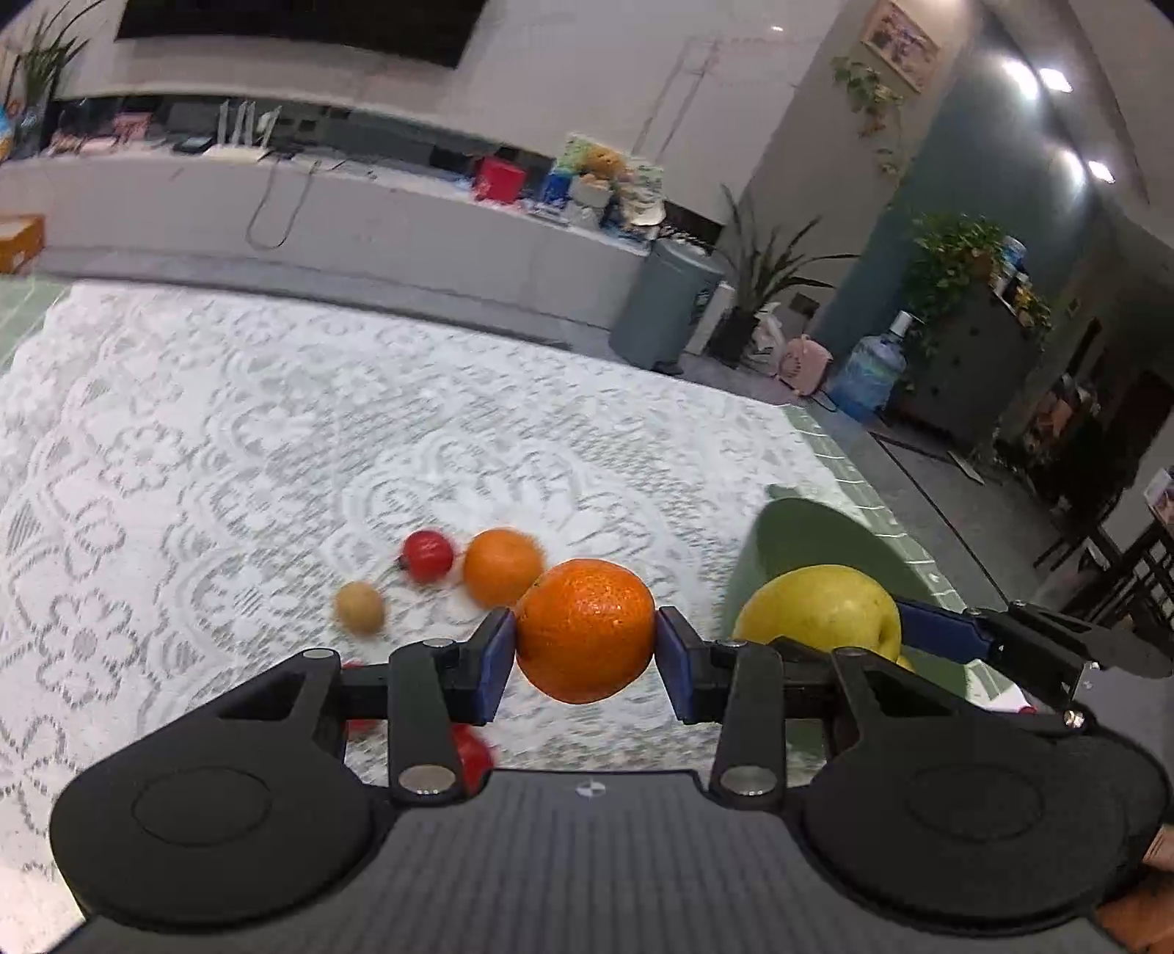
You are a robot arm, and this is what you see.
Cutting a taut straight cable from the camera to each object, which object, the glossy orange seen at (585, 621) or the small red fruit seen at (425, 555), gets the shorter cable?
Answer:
the glossy orange
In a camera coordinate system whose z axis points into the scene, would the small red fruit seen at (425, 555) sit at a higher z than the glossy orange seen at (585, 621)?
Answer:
yes
